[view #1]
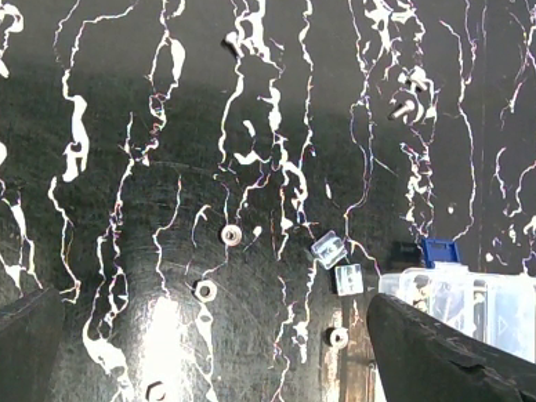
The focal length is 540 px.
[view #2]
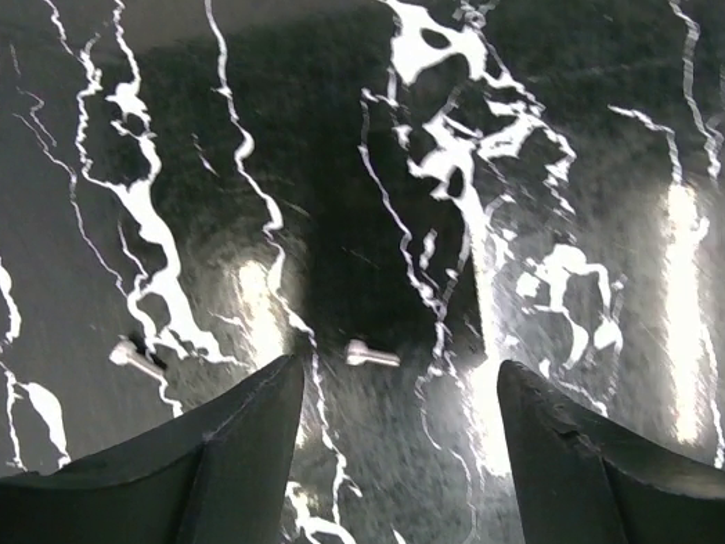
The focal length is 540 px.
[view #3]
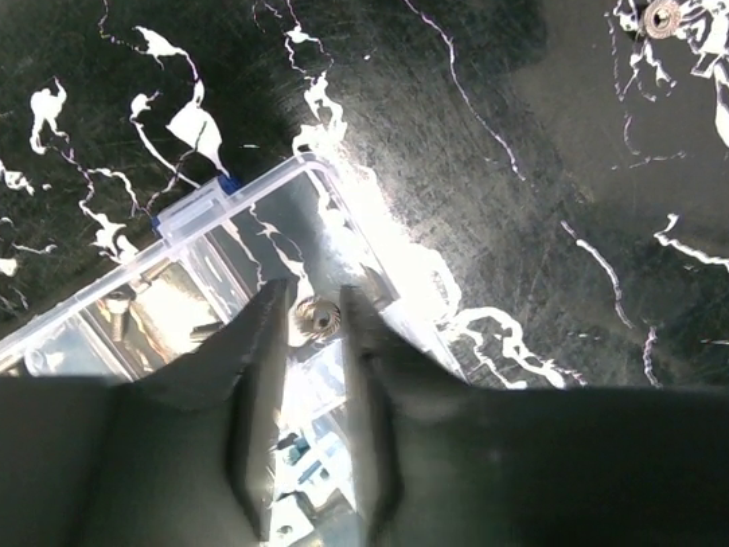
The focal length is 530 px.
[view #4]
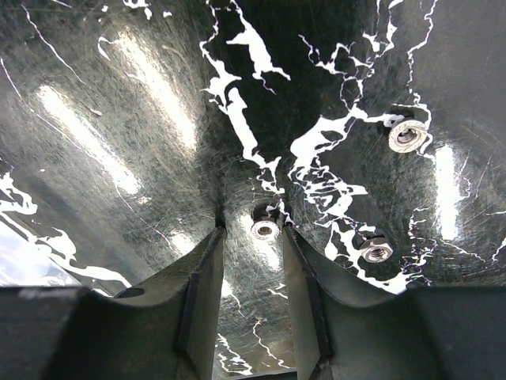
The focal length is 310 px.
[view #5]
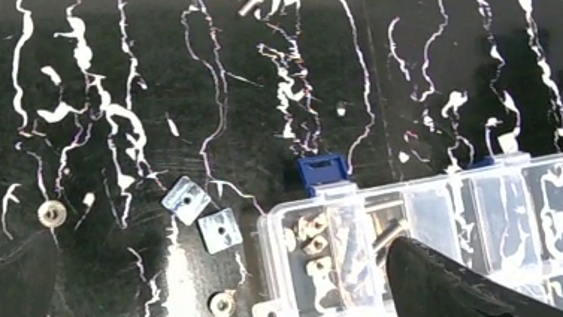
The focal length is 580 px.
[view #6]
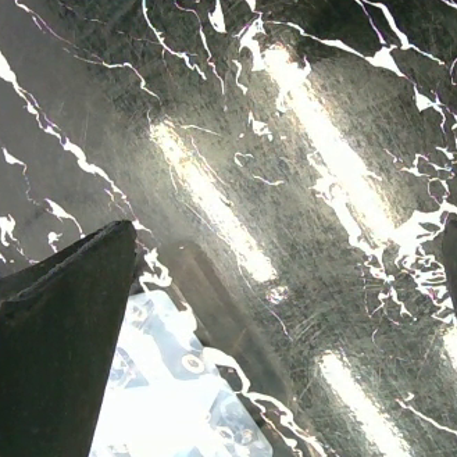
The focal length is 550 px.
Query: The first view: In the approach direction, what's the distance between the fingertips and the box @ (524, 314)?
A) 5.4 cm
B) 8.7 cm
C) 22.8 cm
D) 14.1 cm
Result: D)
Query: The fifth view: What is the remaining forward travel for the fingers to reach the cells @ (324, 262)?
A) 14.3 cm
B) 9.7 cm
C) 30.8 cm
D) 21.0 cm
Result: B)
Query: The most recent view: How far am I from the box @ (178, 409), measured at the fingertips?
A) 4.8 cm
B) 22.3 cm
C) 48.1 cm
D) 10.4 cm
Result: B)
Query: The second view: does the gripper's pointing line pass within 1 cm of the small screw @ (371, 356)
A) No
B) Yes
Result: A)
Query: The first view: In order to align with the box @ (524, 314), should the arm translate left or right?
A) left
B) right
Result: B)
